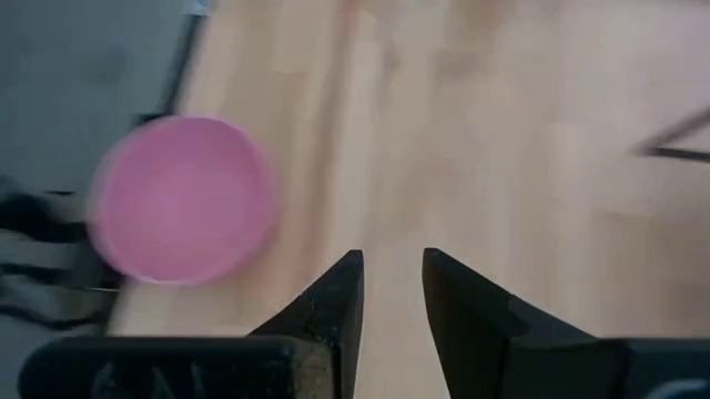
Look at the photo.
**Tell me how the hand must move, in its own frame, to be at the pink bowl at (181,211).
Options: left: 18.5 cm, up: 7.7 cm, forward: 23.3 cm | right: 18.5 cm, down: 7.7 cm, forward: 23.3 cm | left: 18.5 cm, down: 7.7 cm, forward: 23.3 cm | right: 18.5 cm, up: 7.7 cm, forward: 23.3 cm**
left: 18.5 cm, down: 7.7 cm, forward: 23.3 cm

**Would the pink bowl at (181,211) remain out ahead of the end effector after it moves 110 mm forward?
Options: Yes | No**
Yes

